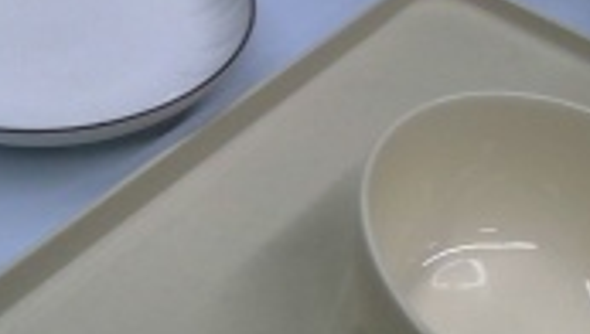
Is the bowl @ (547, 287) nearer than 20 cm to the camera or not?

Nope.

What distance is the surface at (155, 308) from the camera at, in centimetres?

25.1

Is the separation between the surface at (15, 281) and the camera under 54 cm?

Yep.

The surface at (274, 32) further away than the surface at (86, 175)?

Yep.

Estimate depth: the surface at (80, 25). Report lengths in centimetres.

34.8

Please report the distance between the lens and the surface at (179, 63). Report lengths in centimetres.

33.0

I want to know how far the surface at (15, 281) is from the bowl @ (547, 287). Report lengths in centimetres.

18.8

